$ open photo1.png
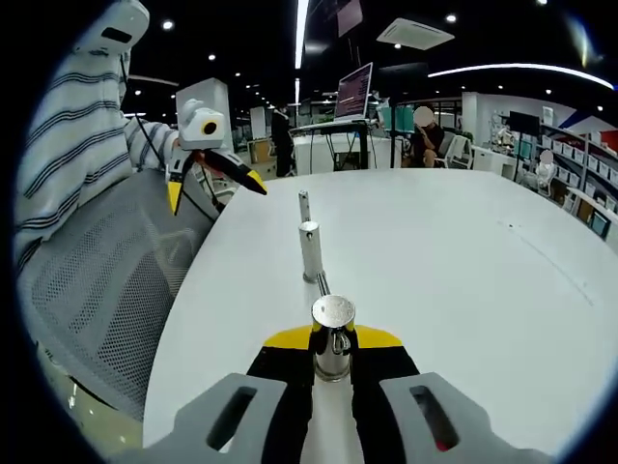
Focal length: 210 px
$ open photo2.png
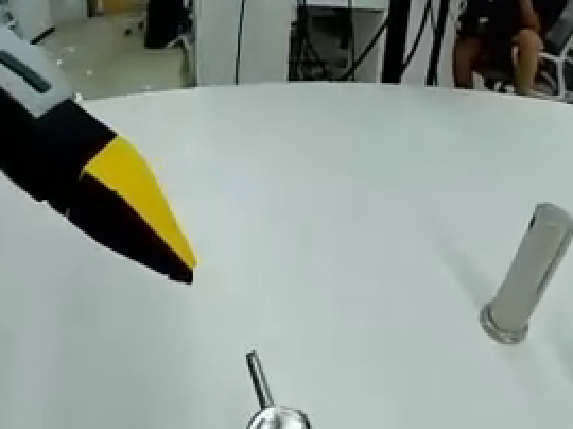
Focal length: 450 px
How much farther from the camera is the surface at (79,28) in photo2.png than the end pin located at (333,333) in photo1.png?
4095 millimeters
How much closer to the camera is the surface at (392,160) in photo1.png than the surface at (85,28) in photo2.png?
2392 millimeters
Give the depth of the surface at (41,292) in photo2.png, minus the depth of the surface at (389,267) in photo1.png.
-37 millimeters
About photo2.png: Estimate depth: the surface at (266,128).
351 millimeters
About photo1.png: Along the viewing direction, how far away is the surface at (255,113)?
4576 millimeters
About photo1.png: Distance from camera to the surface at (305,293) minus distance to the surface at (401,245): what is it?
-64 millimeters
